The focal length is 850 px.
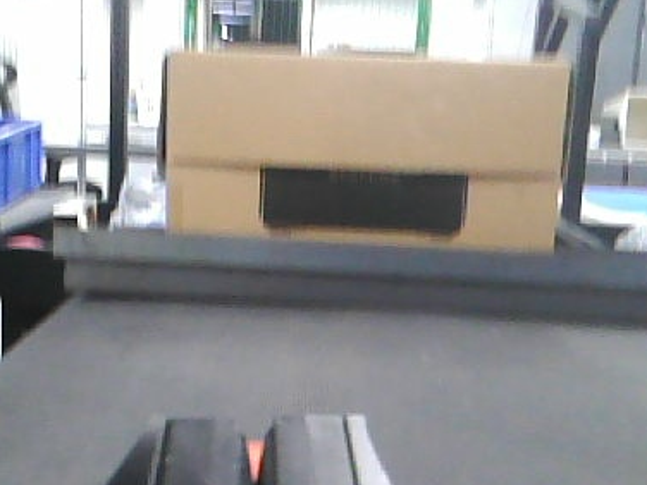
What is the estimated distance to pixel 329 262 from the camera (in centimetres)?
96.5

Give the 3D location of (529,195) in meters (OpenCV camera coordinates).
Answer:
(0.233, -0.054, 1.002)

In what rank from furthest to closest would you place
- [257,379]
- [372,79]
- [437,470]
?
[372,79] > [257,379] > [437,470]

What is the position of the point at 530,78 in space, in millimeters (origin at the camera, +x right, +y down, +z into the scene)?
(229, -183, 976)

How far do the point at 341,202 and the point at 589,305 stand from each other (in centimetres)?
29.7

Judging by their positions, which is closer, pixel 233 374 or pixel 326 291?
pixel 233 374

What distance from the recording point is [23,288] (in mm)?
1340

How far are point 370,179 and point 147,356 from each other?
1.128 ft

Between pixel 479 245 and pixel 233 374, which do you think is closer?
pixel 233 374

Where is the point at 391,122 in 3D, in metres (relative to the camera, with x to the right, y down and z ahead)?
(0.076, -0.134, 0.965)

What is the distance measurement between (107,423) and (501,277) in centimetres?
51.1

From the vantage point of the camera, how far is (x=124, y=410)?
64.8 cm

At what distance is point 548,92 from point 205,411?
558 mm

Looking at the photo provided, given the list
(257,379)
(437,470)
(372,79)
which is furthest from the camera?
(372,79)

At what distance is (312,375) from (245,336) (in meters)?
0.130

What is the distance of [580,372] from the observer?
0.808 meters

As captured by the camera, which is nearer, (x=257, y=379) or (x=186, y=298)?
(x=257, y=379)

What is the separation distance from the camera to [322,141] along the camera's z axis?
96.2 cm

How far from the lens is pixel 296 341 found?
0.848 m

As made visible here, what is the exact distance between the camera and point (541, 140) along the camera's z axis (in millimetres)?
988

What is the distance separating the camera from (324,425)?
0.105m

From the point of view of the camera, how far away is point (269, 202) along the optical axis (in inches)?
38.27

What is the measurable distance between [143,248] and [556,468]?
0.527 meters
